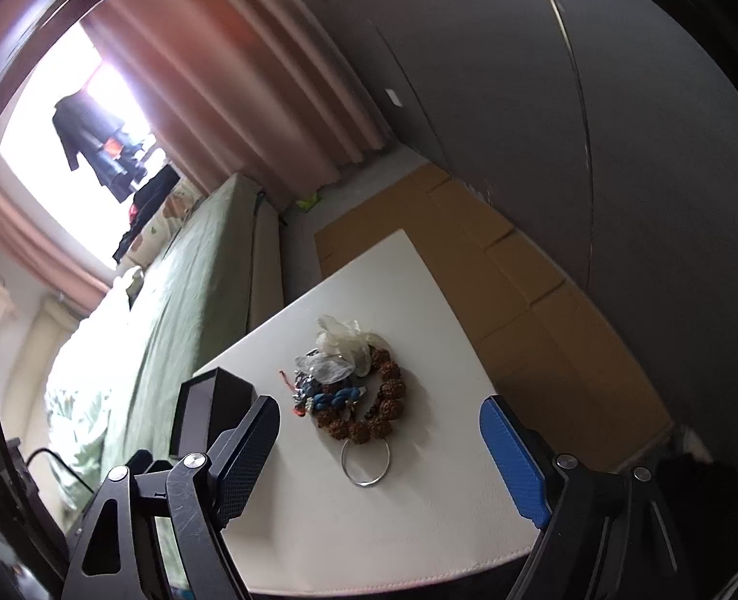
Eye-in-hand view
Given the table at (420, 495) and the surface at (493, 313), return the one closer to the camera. the table at (420, 495)
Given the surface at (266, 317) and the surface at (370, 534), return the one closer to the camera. the surface at (370, 534)
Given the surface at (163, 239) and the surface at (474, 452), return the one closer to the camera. the surface at (474, 452)
